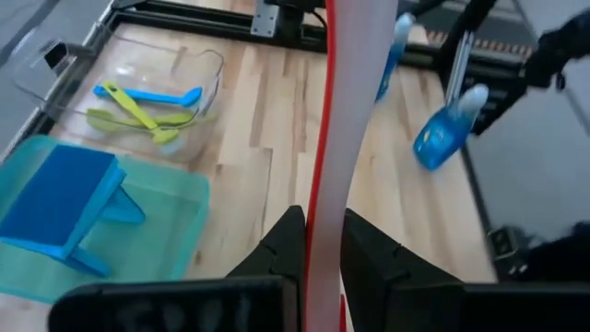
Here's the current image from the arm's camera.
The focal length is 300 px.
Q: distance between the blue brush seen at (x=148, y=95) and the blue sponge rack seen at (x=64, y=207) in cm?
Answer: Straight line: 29.4 centimeters.
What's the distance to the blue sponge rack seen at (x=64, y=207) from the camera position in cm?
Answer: Depth: 28.7 centimeters.
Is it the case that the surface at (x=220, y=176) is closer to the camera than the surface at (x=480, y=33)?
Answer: Yes.
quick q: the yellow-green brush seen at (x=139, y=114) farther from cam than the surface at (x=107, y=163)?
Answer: Yes.
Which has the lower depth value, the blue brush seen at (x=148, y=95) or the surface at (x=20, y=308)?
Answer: Closer: the surface at (x=20, y=308)
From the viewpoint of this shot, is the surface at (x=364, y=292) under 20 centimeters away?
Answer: Yes.
